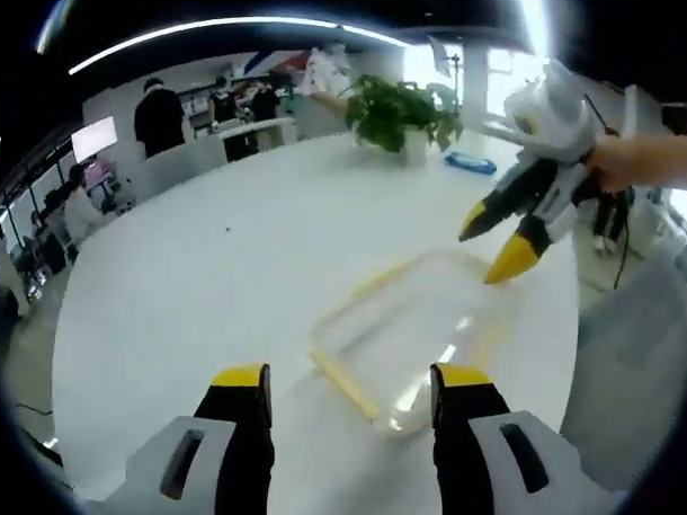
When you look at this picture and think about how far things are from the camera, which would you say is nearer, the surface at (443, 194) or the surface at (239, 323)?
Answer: The surface at (239, 323)
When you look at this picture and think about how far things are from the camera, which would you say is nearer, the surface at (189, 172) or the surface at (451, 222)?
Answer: The surface at (451, 222)
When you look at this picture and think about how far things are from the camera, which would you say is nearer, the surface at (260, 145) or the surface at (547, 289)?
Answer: The surface at (547, 289)
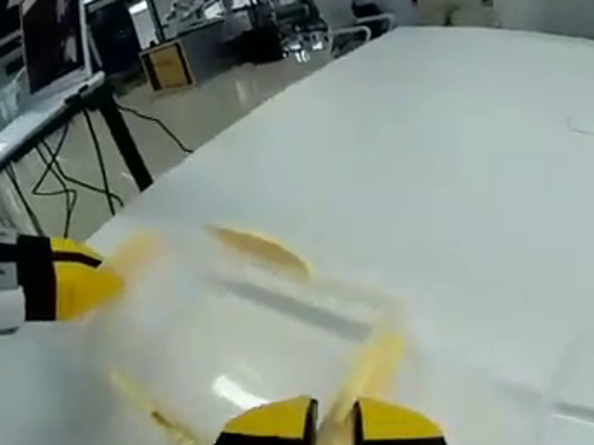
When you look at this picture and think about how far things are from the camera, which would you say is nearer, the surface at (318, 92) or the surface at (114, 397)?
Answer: The surface at (114, 397)
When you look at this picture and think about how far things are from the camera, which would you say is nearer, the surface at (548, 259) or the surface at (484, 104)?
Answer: The surface at (548, 259)
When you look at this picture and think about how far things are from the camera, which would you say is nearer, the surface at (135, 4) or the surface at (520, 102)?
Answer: The surface at (520, 102)
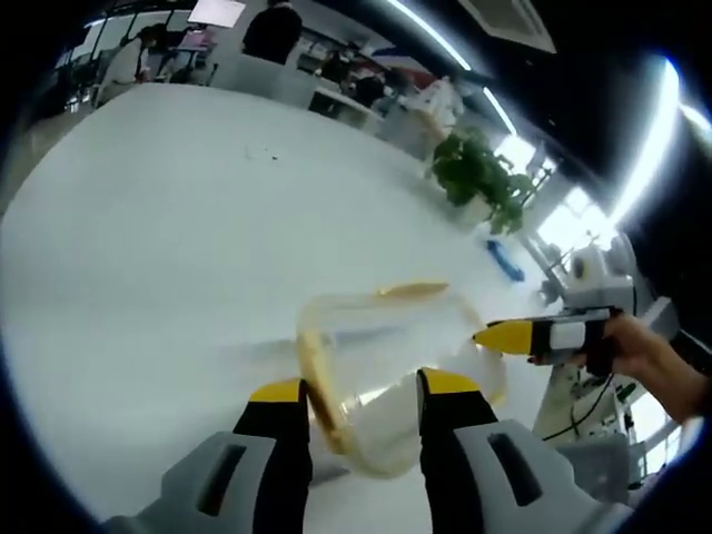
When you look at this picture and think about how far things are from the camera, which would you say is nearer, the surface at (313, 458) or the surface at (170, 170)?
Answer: The surface at (313, 458)
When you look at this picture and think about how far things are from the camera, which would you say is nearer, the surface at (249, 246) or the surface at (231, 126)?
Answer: The surface at (249, 246)
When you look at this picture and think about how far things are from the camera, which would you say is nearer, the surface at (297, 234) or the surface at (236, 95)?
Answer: The surface at (297, 234)
